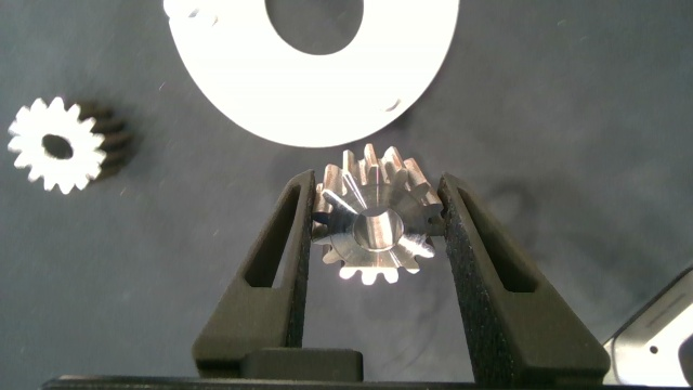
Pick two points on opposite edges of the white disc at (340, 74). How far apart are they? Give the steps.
Physical size ~ 12.2 cm
Opposite edges: (190, 74), (436, 74)
Size in pixels = 436 - 190 = 246 px
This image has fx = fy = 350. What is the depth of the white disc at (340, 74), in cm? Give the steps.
Distance from the camera = focal length * physical size / size in pixels = 350 * 12.2 / 246 = 17.4 cm
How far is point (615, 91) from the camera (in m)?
0.19
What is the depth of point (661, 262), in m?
0.22
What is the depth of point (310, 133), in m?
0.18
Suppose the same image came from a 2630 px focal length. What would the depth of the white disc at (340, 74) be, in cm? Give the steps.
Distance from the camera = focal length * physical size / size in pixels = 2630 * 12.2 / 246 = 130.4 cm
